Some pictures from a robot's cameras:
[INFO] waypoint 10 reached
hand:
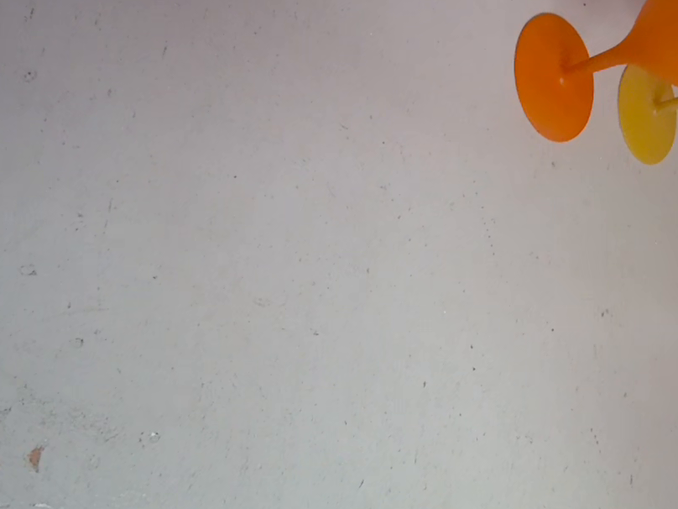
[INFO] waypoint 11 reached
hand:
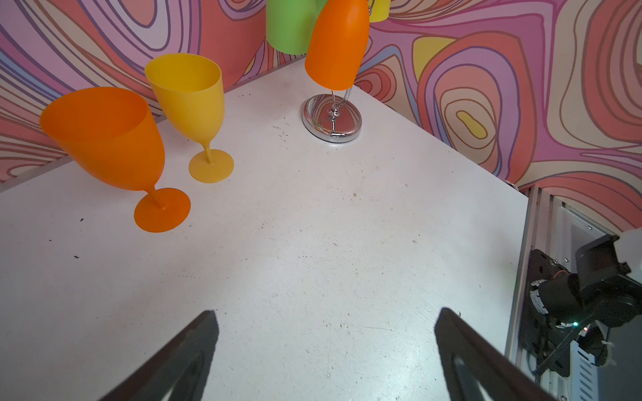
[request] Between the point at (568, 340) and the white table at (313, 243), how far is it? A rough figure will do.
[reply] The white table at (313, 243) and the point at (568, 340) sit about 16 inches from each other.
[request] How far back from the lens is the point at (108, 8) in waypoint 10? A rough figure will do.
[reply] The depth of the point at (108, 8) in waypoint 10 is 9 inches.
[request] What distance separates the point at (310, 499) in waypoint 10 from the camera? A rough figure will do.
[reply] The depth of the point at (310, 499) in waypoint 10 is 11 inches.
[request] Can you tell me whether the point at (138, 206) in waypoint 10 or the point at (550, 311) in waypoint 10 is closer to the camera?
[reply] Out of the point at (138, 206) in waypoint 10 and the point at (550, 311) in waypoint 10, closest to the camera is the point at (138, 206) in waypoint 10.
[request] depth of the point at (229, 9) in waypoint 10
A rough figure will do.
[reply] Looking through the camera, the point at (229, 9) in waypoint 10 is about 10 inches away.
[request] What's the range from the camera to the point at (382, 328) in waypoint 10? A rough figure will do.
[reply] As far as I can tell, the point at (382, 328) in waypoint 10 is 11 inches from the camera.
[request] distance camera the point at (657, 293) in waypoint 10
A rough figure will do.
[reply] From where the picture was taken, the point at (657, 293) in waypoint 10 is about 16 inches away.
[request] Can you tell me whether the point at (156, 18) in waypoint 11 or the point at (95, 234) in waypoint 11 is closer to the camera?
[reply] Comparing how far the point at (156, 18) in waypoint 11 and the point at (95, 234) in waypoint 11 are from the camera, the nearer is the point at (95, 234) in waypoint 11.
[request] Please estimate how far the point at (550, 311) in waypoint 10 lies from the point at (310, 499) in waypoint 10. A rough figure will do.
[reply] As the crow flies, the point at (550, 311) in waypoint 10 to the point at (310, 499) in waypoint 10 is 7 inches.
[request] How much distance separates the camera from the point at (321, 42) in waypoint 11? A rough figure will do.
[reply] The point at (321, 42) in waypoint 11 has a depth from the camera of 13 inches.
